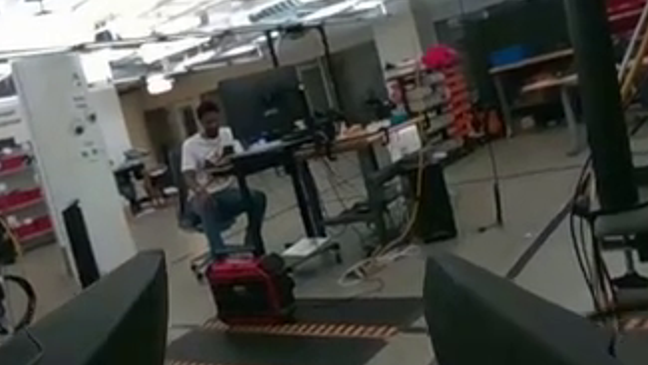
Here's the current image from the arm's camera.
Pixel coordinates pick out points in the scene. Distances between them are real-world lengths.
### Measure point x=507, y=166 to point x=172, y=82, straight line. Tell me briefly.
About 2.84 meters.

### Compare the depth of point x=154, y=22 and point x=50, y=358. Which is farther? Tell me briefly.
Farther: point x=154, y=22

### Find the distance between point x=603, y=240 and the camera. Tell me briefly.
Roughly 0.87 meters.

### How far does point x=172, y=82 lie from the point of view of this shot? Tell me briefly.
Point x=172, y=82 sits about 5.34 meters away.

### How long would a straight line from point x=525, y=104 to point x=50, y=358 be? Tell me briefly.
About 5.97 meters, straight-line.

